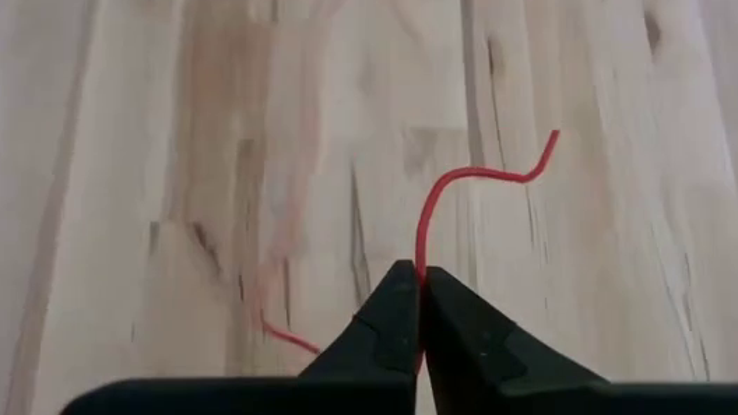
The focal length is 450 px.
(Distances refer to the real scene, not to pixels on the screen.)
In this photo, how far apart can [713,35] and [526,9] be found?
138mm

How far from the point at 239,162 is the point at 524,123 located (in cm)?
17.2

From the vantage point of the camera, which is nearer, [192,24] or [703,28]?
[192,24]

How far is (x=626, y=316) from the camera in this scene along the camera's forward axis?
0.26m

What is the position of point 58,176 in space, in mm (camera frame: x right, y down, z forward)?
(-164, -16, 241)

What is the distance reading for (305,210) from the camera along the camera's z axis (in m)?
0.25

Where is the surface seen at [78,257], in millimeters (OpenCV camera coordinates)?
(-148, 26, 233)

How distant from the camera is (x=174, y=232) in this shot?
241 millimetres

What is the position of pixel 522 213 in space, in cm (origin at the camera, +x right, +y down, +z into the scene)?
(9.0, 0.3, 26.3)

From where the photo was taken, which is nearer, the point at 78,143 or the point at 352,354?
the point at 352,354

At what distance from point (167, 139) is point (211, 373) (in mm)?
128

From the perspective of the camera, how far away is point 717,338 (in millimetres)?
258

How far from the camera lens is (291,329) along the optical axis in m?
0.24

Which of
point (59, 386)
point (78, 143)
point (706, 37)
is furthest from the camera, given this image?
point (706, 37)

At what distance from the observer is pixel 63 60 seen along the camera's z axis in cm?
25.6

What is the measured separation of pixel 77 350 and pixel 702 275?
0.35 m

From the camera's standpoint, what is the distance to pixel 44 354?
0.22m

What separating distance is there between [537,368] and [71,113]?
275 mm

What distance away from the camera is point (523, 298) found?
25.2 centimetres

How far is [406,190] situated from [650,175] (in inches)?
6.17

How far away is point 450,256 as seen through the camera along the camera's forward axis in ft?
0.83

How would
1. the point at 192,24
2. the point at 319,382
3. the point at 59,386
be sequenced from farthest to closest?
the point at 192,24 > the point at 59,386 > the point at 319,382
